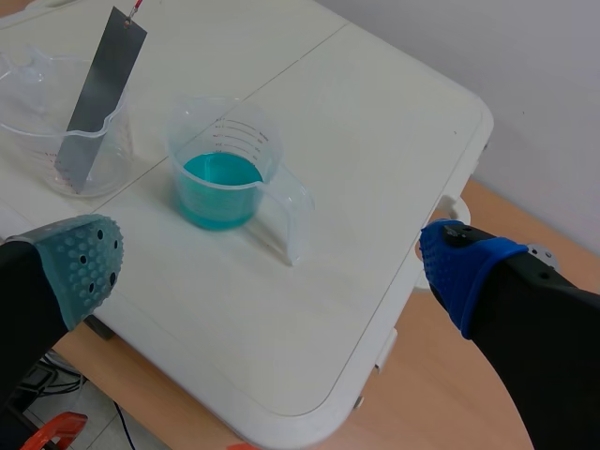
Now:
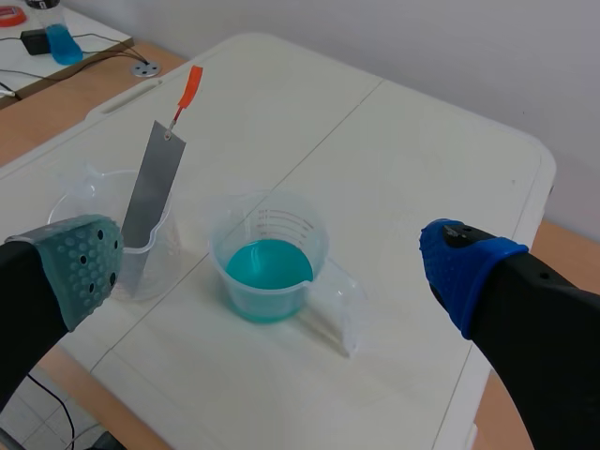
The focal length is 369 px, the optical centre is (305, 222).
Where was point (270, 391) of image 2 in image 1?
[214, 289]
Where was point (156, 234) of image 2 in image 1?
[110, 123]
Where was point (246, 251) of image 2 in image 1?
[201, 159]
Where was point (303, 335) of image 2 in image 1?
[249, 244]
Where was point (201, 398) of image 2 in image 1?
[147, 291]
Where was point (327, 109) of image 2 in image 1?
[291, 41]
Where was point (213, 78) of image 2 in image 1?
out of view
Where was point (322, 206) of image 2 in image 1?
[278, 132]
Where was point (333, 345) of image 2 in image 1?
[276, 255]
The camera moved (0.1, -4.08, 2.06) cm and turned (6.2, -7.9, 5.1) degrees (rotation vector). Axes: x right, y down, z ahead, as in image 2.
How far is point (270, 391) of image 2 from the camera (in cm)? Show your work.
Same point in image 1: (214, 289)
Lens distortion: small
Without the rotation = (214, 289) rotated by (-6.2, 7.9, -5.1) degrees = (273, 335)
Shift in y = 335 - 391 = -56 px
Pixels from centre = 335 - 222 = 113 px
Depth = (focal length * move down - pixels from centre * move ahead) / shift = (369 * (-4.08) - 113 * 2.06) / (-56) = (-1505.52 - 232.78) / (-56) = -1738.3 / (-56) = 31.0 cm
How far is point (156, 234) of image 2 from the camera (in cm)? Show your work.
Same point in image 1: (110, 123)
Lens distortion: small
Without the rotation = (110, 123) rotated by (-6.2, 7.9, -5.1) degrees = (169, 183)
Shift in y = 183 - 234 = -51 px
Pixels from centre = 183 - 222 = -39 px
Depth = (focal length * move down - pixels from centre * move ahead) / shift = (369 * (-4.08) - (-39) * 2.06) / (-51) = (-1505.52 - (-80.34)) / (-51) = -1425.18 / (-51) = 27.9 cm
